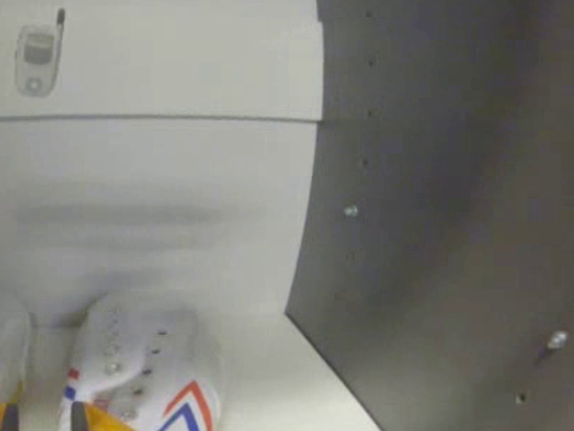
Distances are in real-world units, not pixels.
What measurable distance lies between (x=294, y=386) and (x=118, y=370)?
11.1 centimetres

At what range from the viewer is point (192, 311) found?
289mm

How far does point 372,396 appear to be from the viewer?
0.820 feet

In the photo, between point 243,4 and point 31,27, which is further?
point 243,4

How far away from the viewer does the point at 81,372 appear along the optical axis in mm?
199

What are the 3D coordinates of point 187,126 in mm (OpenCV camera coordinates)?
(-57, -61, 271)

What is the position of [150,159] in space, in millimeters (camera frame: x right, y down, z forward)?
(-80, -39, 267)

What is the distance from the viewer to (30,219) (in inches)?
9.63

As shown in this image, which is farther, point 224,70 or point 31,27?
point 224,70

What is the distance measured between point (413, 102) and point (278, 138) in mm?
105

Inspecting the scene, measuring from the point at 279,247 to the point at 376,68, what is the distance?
155 millimetres

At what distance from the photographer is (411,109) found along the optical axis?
22.8 cm

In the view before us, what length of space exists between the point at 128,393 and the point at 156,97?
18.5 cm

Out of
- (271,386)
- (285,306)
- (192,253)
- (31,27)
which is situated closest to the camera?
(31,27)

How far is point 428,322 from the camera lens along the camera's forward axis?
0.218 m

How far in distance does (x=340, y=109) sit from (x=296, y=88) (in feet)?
0.109

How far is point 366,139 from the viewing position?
0.266 m

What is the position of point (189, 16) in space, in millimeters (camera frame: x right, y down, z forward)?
(-46, -133, 249)

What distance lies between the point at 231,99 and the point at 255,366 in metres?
0.185

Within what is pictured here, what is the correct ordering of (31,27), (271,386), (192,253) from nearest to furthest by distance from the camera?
(31,27) → (271,386) → (192,253)

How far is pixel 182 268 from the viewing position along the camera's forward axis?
11.95 inches

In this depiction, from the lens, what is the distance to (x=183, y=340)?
245 millimetres

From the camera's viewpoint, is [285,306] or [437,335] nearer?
[437,335]
